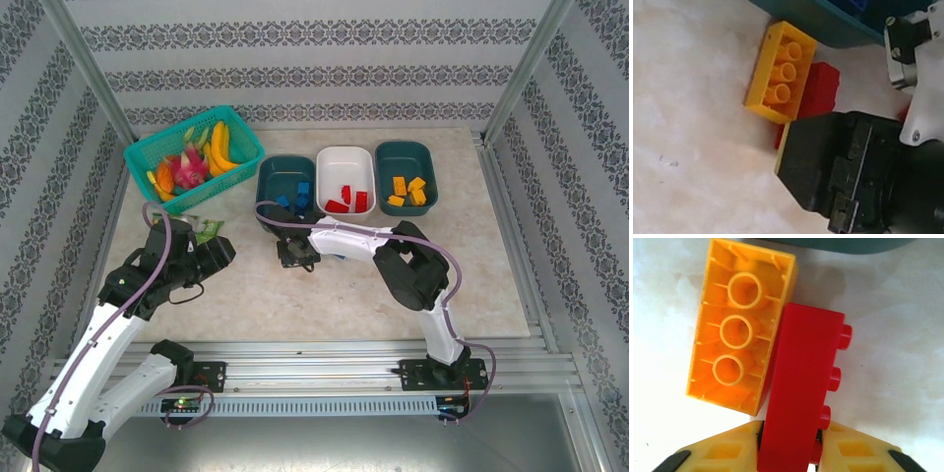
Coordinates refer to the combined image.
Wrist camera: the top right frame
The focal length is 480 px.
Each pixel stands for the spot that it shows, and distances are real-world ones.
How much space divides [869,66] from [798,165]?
0.159 metres

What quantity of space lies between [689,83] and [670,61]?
0.062ft

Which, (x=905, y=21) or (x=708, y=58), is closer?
(x=905, y=21)

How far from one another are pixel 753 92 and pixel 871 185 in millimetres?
115

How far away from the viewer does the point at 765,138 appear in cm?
34.4

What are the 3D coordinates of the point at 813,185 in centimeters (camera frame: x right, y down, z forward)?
(1.4, 3.9, 27.6)

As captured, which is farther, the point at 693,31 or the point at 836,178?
the point at 693,31

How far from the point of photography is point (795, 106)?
0.336 metres

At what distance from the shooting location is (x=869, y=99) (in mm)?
413

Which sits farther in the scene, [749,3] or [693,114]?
[749,3]

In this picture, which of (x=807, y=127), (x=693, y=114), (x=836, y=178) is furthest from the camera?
(x=693, y=114)

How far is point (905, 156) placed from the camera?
25.5 cm

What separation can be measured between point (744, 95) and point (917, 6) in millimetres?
148

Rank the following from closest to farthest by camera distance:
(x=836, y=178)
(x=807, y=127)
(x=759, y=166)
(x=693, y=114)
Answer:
(x=836, y=178), (x=807, y=127), (x=693, y=114), (x=759, y=166)

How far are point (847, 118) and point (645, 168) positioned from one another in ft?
0.409

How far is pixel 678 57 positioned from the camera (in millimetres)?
306

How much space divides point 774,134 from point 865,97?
10.0 centimetres

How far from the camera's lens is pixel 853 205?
0.245 m

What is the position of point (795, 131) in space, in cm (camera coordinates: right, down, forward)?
(0.3, 0.9, 29.5)

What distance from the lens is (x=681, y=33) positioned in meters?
0.308

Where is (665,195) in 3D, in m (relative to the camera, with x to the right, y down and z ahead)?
(-0.077, 0.049, 0.292)

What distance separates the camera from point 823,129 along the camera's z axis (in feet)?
0.905

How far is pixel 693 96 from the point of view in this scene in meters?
0.310
